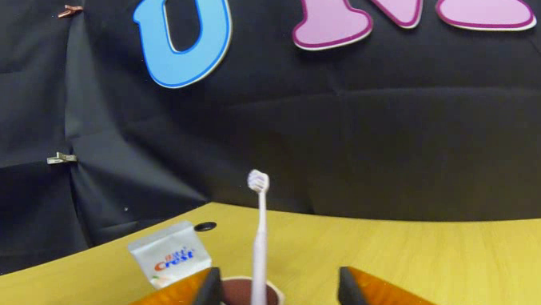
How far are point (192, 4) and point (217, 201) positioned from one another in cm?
52.3

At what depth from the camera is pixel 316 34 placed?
13.04 inches

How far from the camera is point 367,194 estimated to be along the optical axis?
1.311ft

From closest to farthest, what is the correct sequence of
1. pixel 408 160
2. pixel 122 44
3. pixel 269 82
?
pixel 408 160, pixel 269 82, pixel 122 44

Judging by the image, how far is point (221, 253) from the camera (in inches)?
15.63

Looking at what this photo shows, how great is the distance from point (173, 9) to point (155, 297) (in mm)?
568

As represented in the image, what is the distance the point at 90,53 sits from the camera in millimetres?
722

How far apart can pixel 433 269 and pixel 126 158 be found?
2.552 ft

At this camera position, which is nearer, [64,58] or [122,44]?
[122,44]

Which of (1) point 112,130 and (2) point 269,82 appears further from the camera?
(1) point 112,130

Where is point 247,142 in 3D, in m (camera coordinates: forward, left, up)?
(0.493, 0.044, 0.023)

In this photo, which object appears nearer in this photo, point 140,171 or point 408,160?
point 408,160

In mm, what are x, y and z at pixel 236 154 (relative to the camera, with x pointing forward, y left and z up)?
(525, 70, -4)

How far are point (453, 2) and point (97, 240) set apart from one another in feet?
3.666

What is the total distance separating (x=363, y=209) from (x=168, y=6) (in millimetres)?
613

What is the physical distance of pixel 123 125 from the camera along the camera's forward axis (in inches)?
27.12

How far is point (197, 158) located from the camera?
1.958 feet

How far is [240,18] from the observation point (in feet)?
1.255

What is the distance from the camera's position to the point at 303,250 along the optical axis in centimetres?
35.4

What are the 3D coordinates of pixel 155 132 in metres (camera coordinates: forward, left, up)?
(0.651, 0.313, 0.064)

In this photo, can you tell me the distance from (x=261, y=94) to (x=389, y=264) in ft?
1.151

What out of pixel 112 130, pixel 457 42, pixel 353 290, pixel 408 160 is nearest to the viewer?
pixel 353 290

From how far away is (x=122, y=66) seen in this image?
2.037 ft
